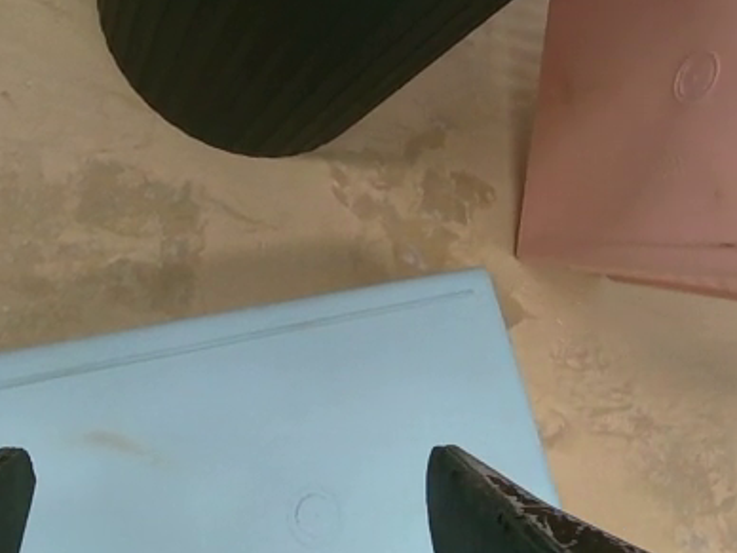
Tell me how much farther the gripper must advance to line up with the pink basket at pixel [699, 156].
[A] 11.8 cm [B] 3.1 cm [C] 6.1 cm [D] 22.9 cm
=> [D] 22.9 cm
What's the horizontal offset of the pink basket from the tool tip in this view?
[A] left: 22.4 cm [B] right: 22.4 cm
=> [B] right: 22.4 cm
